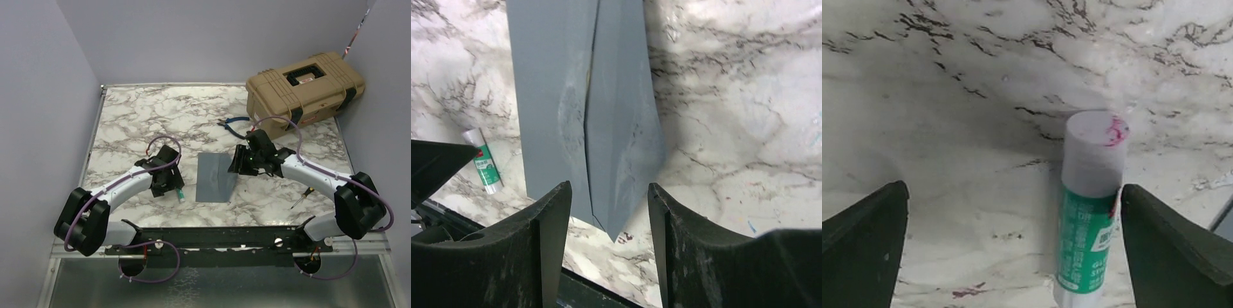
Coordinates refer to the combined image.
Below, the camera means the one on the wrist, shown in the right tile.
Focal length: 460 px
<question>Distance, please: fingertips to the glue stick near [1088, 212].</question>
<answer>25 mm</answer>
